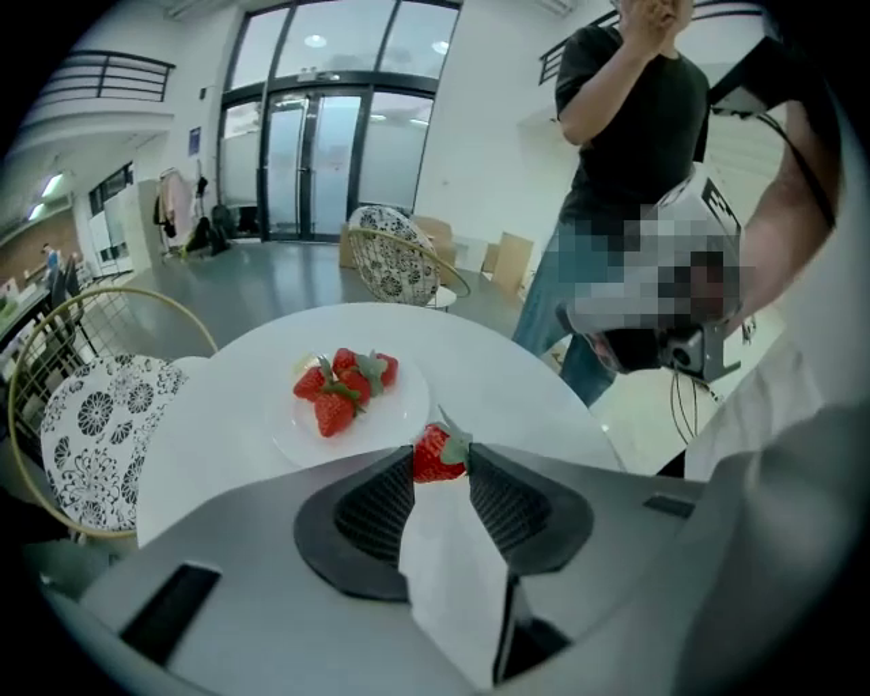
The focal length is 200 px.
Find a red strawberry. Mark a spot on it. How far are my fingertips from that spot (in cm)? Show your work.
Where the fingertips would meet: at (451, 442), depth ≈ 11.0 cm
Red strawberry: at (348, 378), depth ≈ 16.7 cm
Ahead = object depth - fingertip depth = 16.7 - 11.0 = 5.7 cm
Right of the fingertips ≈ -8.4 cm
Down from the fingertips ≈ -2.7 cm
Total distance = √(ahead² + right² + down²) = √(5.7² + (-8.4)² + (-2.7)²) = 10.5 cm
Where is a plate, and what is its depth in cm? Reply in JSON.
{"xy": [394, 419], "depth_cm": 17.4}
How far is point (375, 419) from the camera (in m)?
0.170
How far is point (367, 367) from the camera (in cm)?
18.2
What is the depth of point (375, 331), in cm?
28.1
